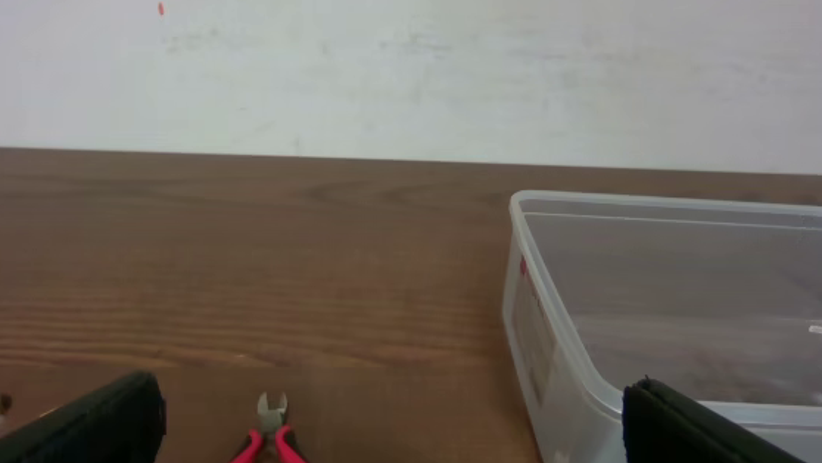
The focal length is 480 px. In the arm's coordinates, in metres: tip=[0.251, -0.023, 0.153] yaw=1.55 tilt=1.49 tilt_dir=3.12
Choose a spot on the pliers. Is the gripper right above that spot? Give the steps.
Pliers: pixel (273, 431)
Where the gripper would land: below the picture
Error right in the picture ≈ -0.058 m
Error up in the picture ≈ 0.110 m
Picture right, in the arm's axes = (cos(yaw), sin(yaw)) = (cos(1.55), sin(1.55)) = (0.021, 1.000)
Picture up, in the arm's axes = (-sin(yaw), cos(yaw)) = (-1.000, 0.021)
Move = error right · picture right + error up · picture up = -0.058 · (0.021, 1.000) + 0.110 · (-1.000, 0.021) = (-0.111, -0.056) m
New position = tip + move = (0.251, -0.023) + (-0.111, -0.056) = (0.140, -0.079) m
Length of the move = √((-0.111)² + (-0.056)²) = 0.124 m
Lined up (within 0.02 m)? 0.124 ≥ 0.02, so no
